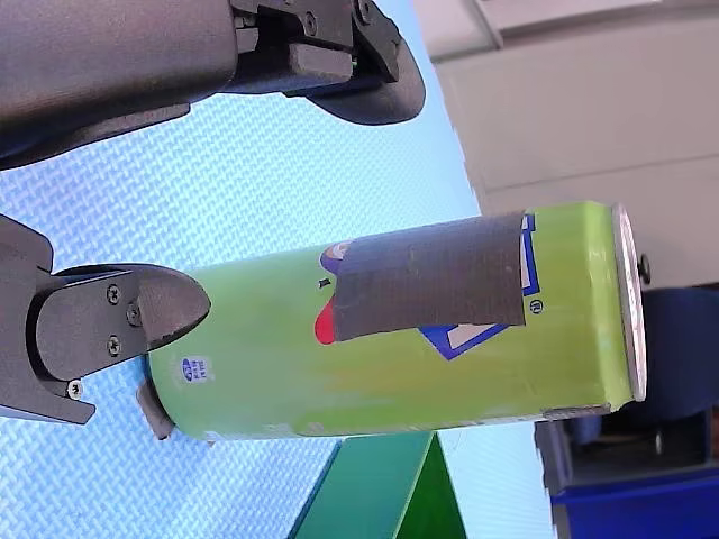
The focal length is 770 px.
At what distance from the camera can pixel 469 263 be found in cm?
18.0

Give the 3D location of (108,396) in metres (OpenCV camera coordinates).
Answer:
(-0.057, 0.026, 0.209)

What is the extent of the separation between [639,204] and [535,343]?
2410mm

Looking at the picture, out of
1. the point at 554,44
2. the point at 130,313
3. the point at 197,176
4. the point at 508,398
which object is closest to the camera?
the point at 130,313

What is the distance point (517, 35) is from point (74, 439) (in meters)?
2.412

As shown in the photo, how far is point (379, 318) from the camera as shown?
18.7 centimetres

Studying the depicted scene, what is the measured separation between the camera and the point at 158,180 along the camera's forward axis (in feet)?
0.797

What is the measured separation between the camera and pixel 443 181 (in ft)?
1.789

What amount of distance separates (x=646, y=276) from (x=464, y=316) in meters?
2.246

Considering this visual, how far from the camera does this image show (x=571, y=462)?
9.639 ft

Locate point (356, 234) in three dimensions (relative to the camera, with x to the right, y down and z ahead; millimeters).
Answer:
(25, -37, 384)

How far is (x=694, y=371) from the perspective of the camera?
2127 millimetres

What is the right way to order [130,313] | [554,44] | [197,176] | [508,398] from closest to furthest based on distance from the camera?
[130,313] < [508,398] < [197,176] < [554,44]

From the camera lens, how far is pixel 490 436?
57.2 centimetres

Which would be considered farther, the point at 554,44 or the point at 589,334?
the point at 554,44

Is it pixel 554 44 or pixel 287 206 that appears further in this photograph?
pixel 554 44

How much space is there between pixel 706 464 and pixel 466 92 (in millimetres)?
1871

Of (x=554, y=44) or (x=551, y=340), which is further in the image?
(x=554, y=44)

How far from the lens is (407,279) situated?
186 millimetres

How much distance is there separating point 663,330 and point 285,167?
218.5 cm

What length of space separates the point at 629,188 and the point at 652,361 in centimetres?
58.2

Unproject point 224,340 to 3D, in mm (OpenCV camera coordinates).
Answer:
(-23, 9, 209)

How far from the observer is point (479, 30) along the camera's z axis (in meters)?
2.277
